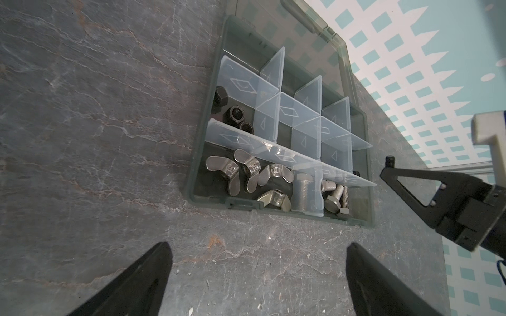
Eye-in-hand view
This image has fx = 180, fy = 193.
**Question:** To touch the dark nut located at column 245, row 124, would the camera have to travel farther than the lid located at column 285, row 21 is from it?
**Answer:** no

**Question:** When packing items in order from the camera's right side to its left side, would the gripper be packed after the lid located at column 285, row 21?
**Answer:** yes

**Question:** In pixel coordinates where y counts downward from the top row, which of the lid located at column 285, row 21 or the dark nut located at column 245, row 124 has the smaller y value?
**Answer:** the lid

